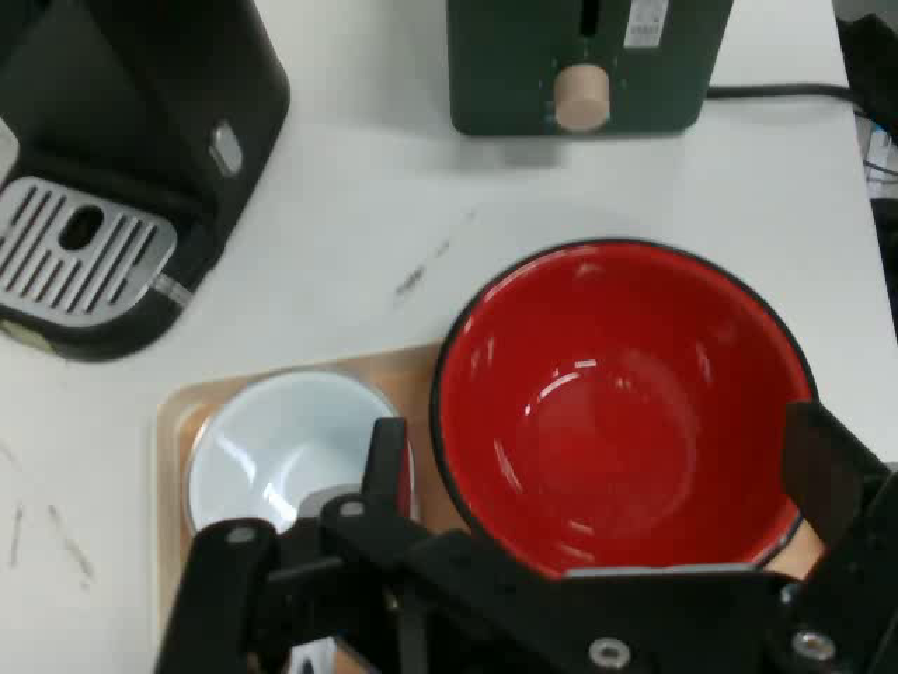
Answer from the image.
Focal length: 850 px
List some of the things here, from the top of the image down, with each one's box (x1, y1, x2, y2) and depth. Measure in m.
1. black coffee machine: [0, 0, 289, 359]; 0.391 m
2. red bowl: [431, 240, 817, 576]; 0.396 m
3. wooden tray: [152, 345, 822, 643]; 0.418 m
4. white bowl: [185, 371, 397, 532]; 0.396 m

